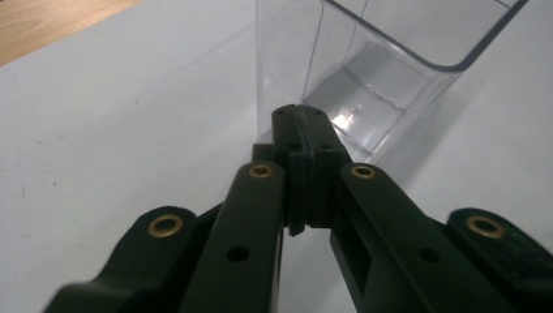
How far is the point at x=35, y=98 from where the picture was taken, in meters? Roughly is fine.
0.17 m
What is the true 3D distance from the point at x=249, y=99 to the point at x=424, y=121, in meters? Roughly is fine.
0.11 m
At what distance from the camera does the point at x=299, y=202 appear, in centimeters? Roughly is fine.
9 cm
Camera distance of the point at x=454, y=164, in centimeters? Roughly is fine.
16 cm
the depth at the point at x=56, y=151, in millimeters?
150 mm
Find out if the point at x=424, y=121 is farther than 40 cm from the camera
no
